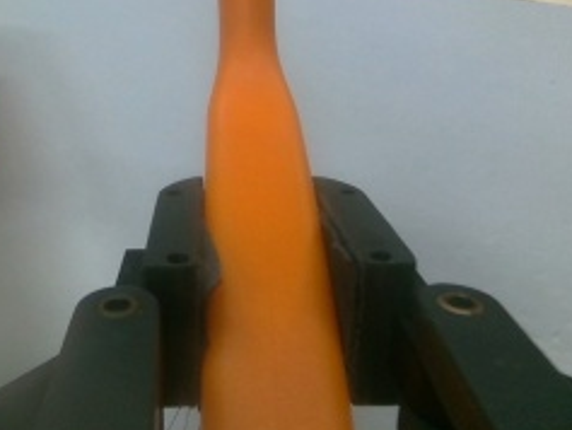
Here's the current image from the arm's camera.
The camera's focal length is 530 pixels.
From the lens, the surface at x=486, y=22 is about 0.318 meters away.
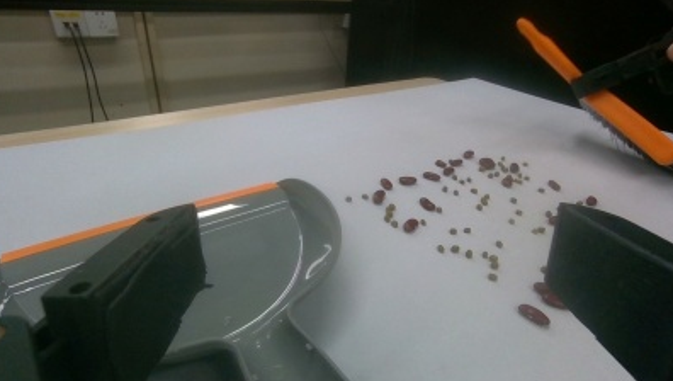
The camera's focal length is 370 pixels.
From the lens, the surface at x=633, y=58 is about 0.357 meters away.
